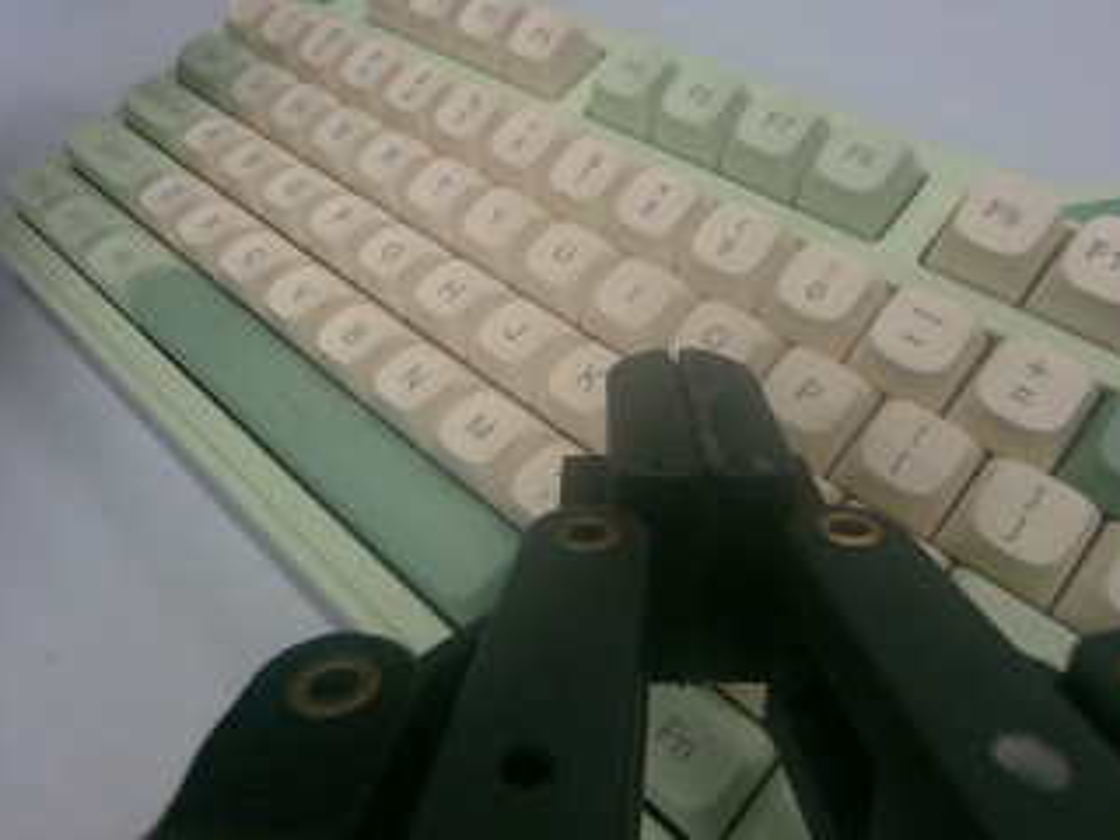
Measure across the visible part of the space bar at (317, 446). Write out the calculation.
Actual size ≈ 1.7 cm
Edge pixels: (293, 474), (356, 403)
Size in pixels = sqrt((356 - 293)^2 + (474 - 403)^2) = 95 px
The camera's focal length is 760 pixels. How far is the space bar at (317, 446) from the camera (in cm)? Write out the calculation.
Depth = focal length * actual size / size in pixels = 760 * 1.7 / 95 = 13.6 cm
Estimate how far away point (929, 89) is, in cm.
20.5
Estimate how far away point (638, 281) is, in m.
0.14
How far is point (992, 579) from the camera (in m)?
0.11
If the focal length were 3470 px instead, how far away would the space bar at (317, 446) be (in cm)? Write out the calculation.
Depth = focal length * actual size / size in pixels = 3470 * 1.7 / 95 = 62.1 cm
